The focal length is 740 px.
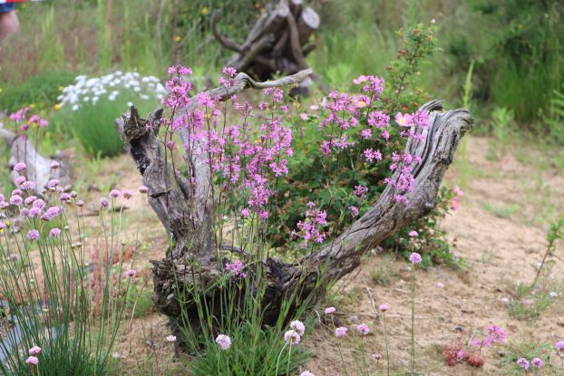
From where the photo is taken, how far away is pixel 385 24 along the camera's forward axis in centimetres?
1063

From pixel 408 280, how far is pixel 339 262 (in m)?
1.14

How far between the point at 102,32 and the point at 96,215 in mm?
3571

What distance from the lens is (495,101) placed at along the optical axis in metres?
7.40

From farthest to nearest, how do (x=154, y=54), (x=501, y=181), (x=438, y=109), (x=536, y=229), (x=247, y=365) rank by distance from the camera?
(x=154, y=54) → (x=501, y=181) → (x=536, y=229) → (x=438, y=109) → (x=247, y=365)

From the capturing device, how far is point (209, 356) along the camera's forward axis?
8.13 feet

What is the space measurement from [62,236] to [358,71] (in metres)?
6.03

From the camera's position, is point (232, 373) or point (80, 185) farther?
point (80, 185)

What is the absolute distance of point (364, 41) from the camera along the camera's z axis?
8617mm

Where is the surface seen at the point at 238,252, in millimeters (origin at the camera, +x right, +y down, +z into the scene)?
(-157, 234, 2682)

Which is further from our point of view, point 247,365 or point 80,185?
point 80,185

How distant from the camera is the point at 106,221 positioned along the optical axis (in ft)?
15.8

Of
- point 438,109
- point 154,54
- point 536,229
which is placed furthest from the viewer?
point 154,54

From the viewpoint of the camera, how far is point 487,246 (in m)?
4.62

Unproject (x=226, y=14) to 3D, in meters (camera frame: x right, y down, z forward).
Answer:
(-0.76, -2.38, 10.11)

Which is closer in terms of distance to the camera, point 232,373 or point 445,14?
point 232,373

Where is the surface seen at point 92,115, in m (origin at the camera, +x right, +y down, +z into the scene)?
(-1.56, -0.60, 6.07)

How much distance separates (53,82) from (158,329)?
512cm

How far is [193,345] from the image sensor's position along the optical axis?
2488 mm

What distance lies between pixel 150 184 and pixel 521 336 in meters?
1.76

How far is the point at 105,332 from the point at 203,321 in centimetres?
74

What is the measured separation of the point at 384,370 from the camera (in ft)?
9.27

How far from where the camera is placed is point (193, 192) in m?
2.81
